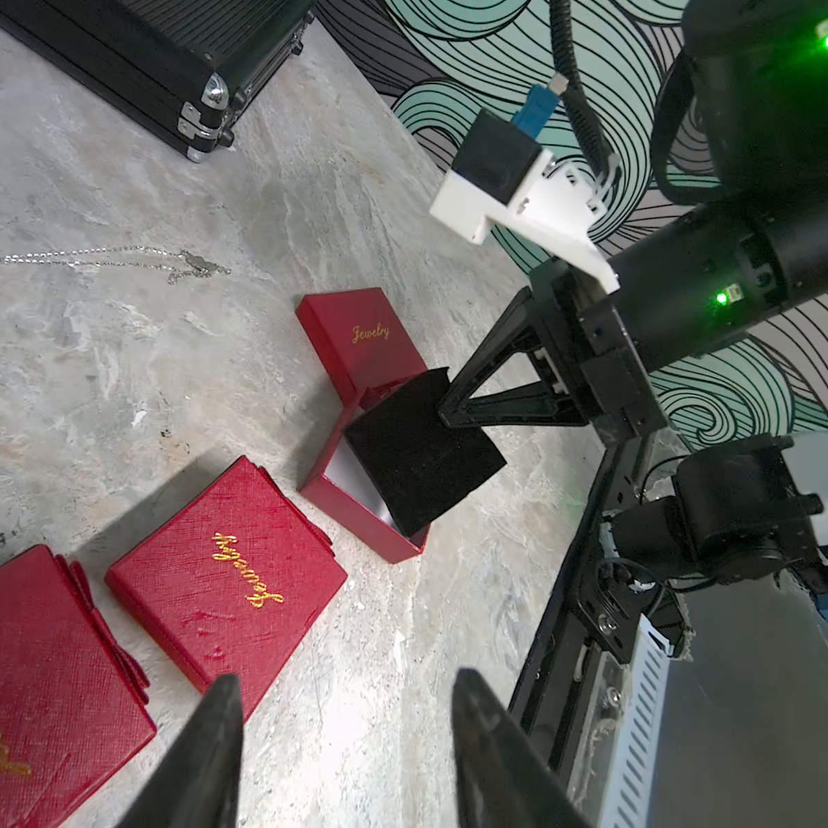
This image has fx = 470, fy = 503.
Query: Does the small closed jewelry box near (226, 573) lie within pixel columns 0 to width / 2?
1. no 2. yes
Result: 2
Query: If the image were rotated a full 360 degrees, which side would the small closed jewelry box near (226, 573) be on, left or right?
1. right 2. left
Result: 2
